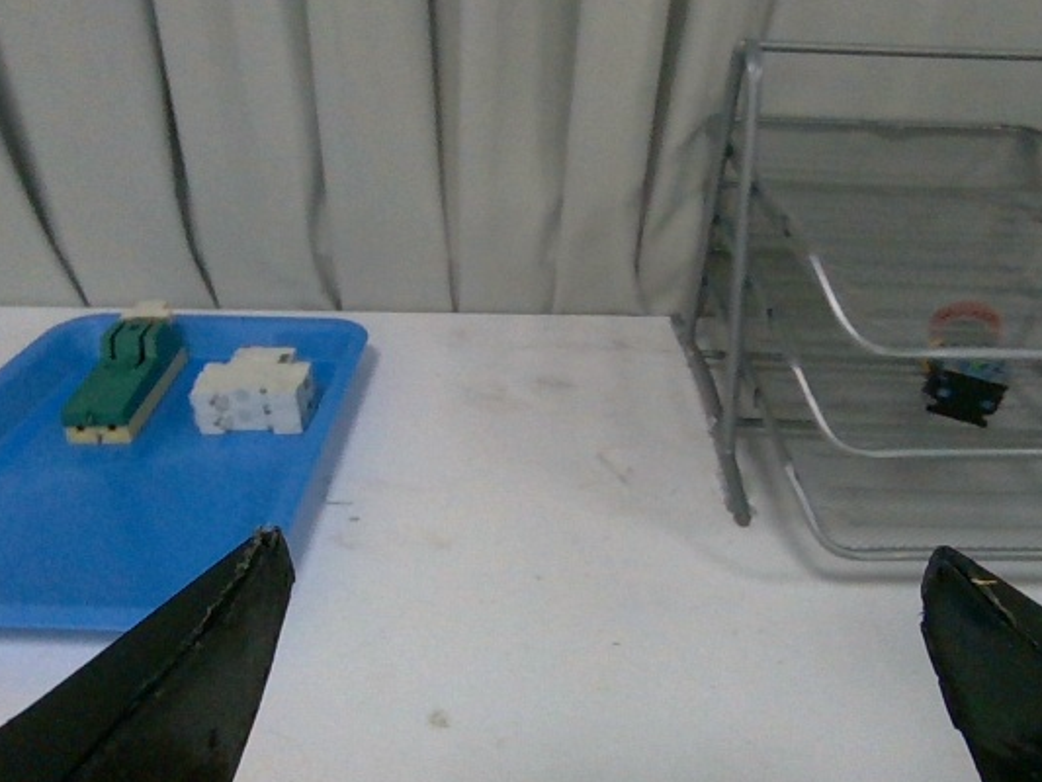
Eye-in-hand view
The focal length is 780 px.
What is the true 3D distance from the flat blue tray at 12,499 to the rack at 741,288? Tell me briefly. It's about 19.8 inches.
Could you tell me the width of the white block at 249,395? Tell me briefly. The white block at 249,395: about 3.4 inches.
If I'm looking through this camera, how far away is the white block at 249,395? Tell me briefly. It's roughly 22.2 inches from the lens.
